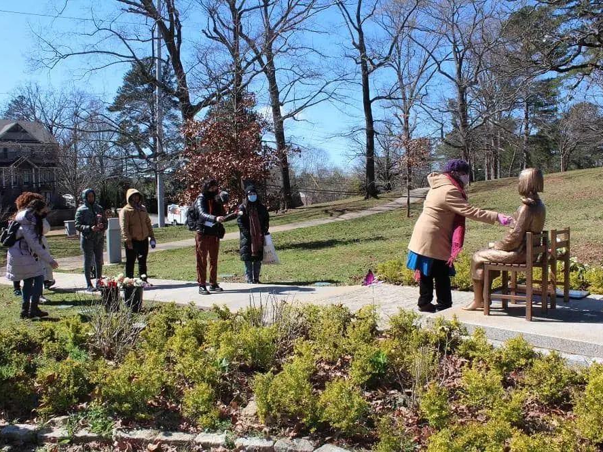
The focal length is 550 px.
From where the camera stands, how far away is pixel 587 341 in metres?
4.35

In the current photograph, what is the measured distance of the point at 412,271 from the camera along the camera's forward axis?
26.6 feet

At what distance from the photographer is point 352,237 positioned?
1752 centimetres

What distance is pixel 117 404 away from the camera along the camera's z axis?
12.8 ft

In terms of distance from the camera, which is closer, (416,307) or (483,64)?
(416,307)

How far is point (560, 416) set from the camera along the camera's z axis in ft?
11.6

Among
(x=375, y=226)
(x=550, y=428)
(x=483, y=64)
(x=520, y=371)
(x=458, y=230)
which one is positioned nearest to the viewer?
(x=550, y=428)

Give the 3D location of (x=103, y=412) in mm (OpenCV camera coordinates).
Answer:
(-1437, 1359, 3978)

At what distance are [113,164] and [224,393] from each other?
30.5 m

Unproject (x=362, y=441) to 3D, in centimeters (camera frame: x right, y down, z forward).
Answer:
(39, 136, 344)

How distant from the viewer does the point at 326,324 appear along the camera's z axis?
4.98m

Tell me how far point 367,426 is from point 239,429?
87 centimetres

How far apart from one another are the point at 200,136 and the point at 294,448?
43.3 feet

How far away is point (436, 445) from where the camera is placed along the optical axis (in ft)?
9.69

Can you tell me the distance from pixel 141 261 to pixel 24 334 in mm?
3506

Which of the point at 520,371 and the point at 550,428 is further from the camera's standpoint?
the point at 520,371

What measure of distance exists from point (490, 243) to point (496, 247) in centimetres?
33

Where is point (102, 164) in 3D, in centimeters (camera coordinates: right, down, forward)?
(-1464, -453, 4037)

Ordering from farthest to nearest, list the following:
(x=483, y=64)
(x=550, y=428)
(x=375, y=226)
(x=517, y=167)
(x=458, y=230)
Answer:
(x=517, y=167), (x=483, y=64), (x=375, y=226), (x=458, y=230), (x=550, y=428)

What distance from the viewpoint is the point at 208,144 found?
596 inches

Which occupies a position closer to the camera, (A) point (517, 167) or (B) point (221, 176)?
(B) point (221, 176)

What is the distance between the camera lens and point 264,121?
16398 millimetres

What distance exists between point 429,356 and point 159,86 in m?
23.8
